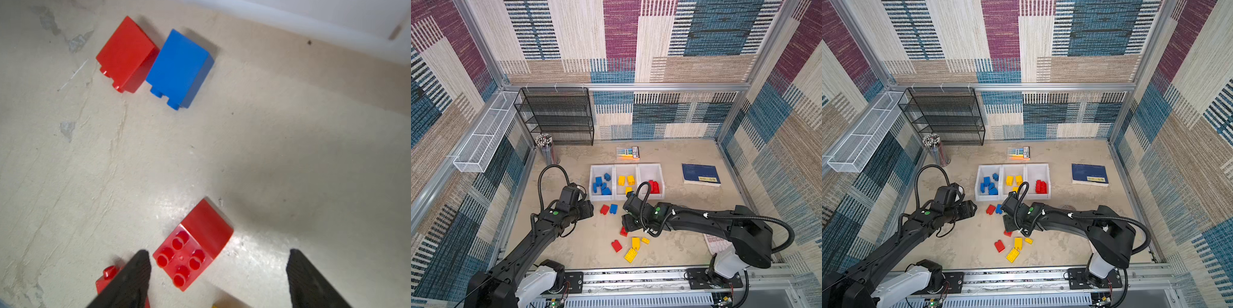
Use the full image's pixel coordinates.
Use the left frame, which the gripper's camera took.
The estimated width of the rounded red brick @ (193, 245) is 3.3 centimetres.
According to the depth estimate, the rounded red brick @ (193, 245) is 13.8 centimetres from the camera.
